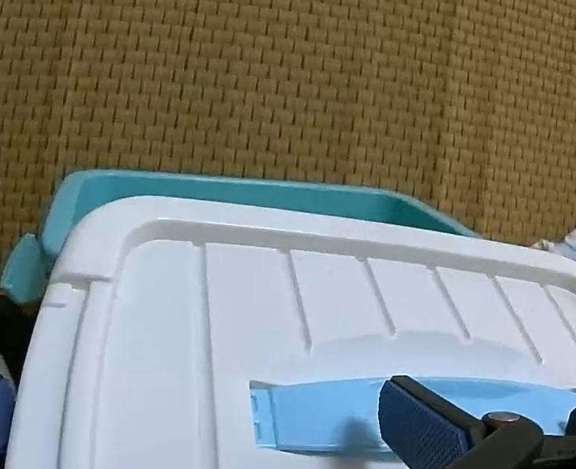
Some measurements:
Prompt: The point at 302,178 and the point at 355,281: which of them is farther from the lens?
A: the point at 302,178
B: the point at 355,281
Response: A

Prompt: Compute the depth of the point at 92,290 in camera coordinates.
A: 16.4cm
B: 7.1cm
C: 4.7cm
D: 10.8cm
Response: A

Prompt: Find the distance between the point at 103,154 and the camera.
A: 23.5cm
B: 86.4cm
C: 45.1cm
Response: C

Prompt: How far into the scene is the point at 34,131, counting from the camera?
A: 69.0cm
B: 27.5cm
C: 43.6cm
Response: C

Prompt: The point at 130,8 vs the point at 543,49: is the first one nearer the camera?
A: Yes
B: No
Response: A

